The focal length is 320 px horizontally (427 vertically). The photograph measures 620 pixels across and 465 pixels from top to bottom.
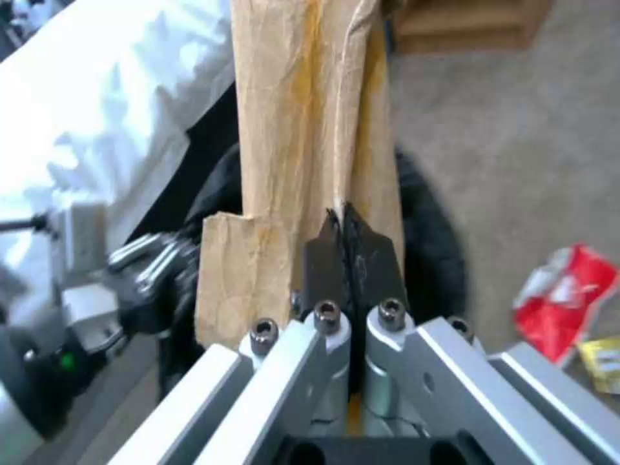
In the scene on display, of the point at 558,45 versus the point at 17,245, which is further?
the point at 558,45

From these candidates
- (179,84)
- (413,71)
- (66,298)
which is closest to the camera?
(66,298)

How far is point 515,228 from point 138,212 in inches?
29.81

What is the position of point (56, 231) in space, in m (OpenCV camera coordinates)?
(-0.182, -0.001, 0.222)

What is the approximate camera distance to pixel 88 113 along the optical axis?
0.545 m

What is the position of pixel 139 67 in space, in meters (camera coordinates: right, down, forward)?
(-0.319, -0.233, 0.582)

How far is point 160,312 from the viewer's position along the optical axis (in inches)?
9.49

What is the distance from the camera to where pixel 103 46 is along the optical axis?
1.815 feet

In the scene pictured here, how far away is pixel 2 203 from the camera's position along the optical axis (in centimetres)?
49.5

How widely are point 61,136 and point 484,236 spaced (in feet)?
2.573

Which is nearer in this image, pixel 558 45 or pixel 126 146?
pixel 126 146

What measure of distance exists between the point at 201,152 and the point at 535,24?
2.990 ft

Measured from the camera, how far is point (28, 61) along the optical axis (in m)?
0.521

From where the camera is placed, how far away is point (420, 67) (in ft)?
3.332

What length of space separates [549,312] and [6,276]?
86.1 cm

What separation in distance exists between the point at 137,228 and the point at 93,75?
0.798 ft

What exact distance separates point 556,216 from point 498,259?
120mm

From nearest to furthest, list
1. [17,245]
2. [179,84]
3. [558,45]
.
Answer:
1. [17,245]
2. [179,84]
3. [558,45]

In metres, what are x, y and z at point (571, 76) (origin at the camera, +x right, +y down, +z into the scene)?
(0.607, -0.274, 0.725)

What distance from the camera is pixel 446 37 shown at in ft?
3.152

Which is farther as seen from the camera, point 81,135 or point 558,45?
point 558,45

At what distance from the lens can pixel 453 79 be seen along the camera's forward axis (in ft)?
2.980

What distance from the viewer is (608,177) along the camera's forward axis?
570mm
